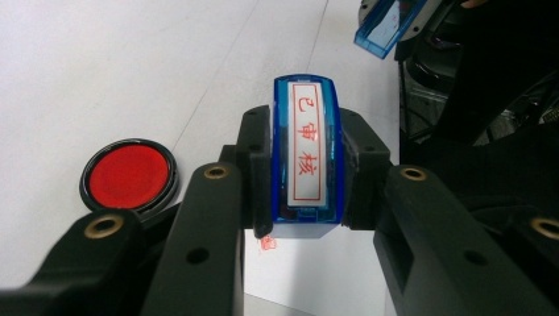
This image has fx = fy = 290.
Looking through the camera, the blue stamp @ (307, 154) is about 96 millimetres away.
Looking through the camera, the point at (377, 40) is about 162 millimetres away.
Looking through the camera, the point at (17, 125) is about 239 millimetres away.
